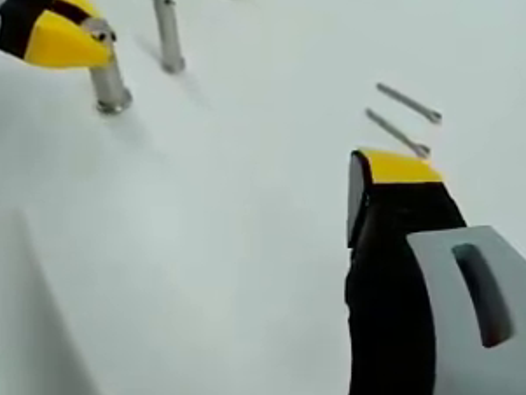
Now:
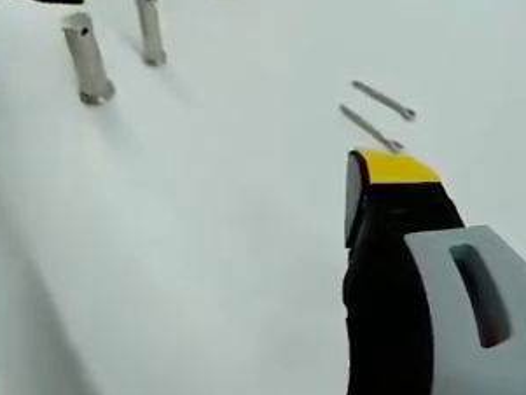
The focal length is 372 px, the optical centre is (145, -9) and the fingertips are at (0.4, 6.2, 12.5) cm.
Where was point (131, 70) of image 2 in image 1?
[148, 76]
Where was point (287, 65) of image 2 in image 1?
[308, 69]
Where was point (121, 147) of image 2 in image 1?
[137, 154]
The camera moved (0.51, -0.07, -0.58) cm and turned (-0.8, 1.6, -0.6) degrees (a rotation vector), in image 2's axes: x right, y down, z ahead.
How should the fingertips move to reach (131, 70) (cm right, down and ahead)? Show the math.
In image 1: (148, 76)
Lens distortion: small
Without the rotation = (148, 76) rotated by (0.8, -1.6, 0.6) degrees = (137, 71)
Parallax in x = 137 - 131 = 6 px, too small to triangulate
Depth by eye ~ 27.7 cm
Right of the camera = (x - centre x) * depth / focal length = (131 - 145) * 27.7 / 372 = -1.0 cm
Down from the camera = (y - centre y) * depth / focal length = (70 - (-9)) * 27.7 / 372 = 5.9 cm
From the fingertips = (right, down, depth) - fingertips = (-1.0, 5.9, 27.7) - (0.4, 6.2, 12.5) = (-1.4, -0.3, 15.2) cm
Is that point where the fingertips would close? no
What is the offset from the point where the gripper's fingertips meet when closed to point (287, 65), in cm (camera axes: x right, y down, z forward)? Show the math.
In image 1: (308, 69)
Lens distortion: too large to triangulate
Depth by eye ~ 25.4 cm
Right of the camera ~ 10.3 cm
Down from the camera ~ 5.4 cm
From the fingertips = (right, down, depth) - fingertips = (10.3, 5.4, 25.4) - (0.4, 6.2, 12.5) = (9.9, -0.8, 12.9) cm
Is that point where the fingertips would close? no
